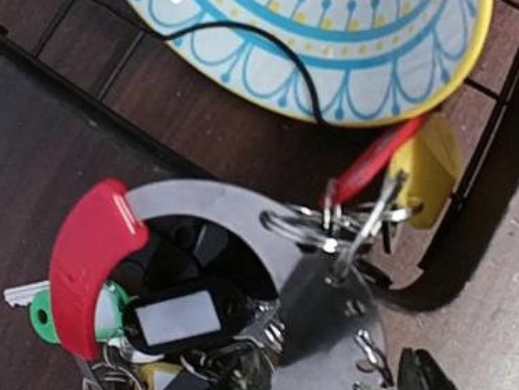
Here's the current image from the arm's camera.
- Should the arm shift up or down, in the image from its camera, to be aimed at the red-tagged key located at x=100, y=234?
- up
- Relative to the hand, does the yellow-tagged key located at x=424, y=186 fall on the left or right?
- right
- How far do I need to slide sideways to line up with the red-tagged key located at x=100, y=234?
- left 58 mm
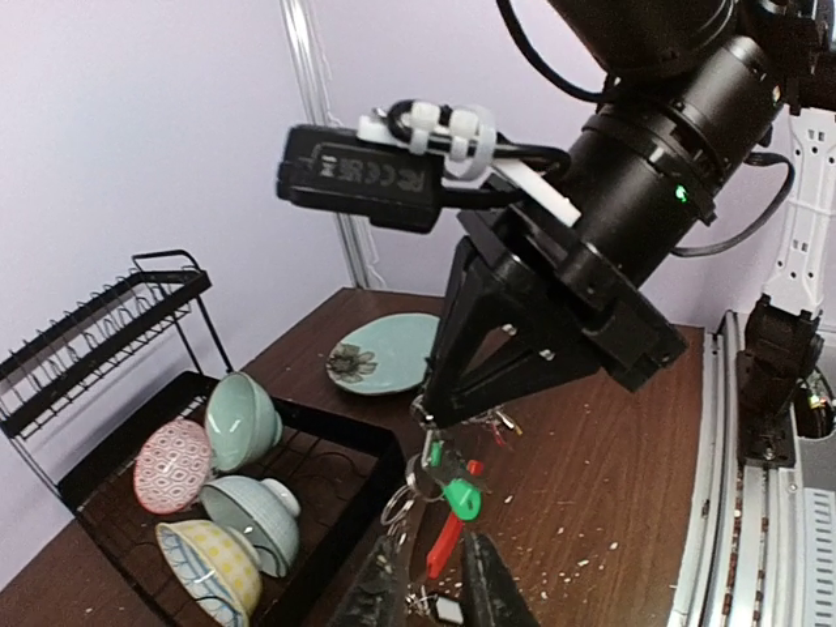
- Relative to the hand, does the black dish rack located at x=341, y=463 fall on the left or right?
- left
